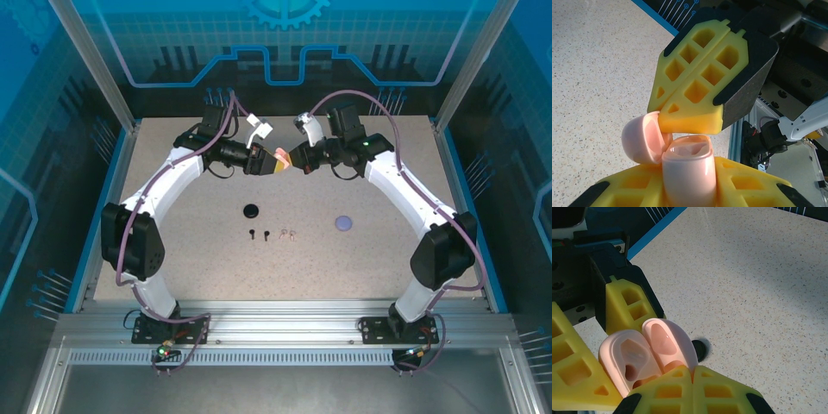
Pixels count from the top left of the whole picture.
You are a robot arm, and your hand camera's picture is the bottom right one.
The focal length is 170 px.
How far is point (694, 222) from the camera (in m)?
0.571
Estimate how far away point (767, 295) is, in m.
0.368
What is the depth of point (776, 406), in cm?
27.9
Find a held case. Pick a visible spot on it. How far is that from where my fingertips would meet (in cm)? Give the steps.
Where the fingertips would meet: pixel (693, 375), depth ≈ 9.3 cm
Held case: pixel (672, 343), depth ≈ 8.8 cm
Forward = object depth - fingertip depth = 8.8 - 9.3 = -0.5 cm
Right of the fingertips ≈ -1.1 cm
Down from the fingertips ≈ -1.9 cm
Distance = √(forward² + right² + down²) = √((-0.5)² + (-1.1)² + (-1.9)²) = 2.3 cm
